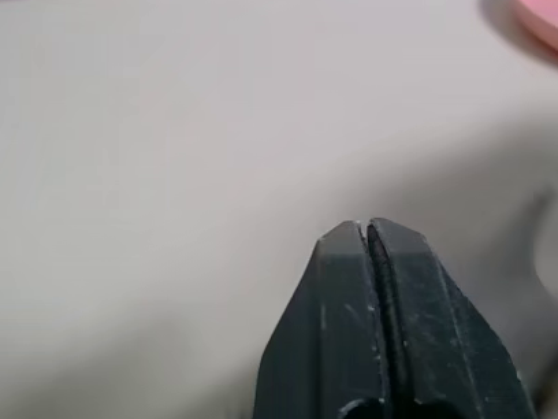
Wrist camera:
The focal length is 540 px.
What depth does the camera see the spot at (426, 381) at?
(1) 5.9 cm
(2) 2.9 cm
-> 1
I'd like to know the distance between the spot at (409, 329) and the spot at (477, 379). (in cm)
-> 0.9 cm.
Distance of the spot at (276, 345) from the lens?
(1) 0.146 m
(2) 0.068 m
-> 2
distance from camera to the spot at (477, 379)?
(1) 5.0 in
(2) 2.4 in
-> 2
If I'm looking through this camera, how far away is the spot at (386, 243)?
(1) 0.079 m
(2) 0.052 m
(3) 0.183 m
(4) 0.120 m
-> 1
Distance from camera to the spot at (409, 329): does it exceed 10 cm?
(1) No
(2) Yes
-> 1
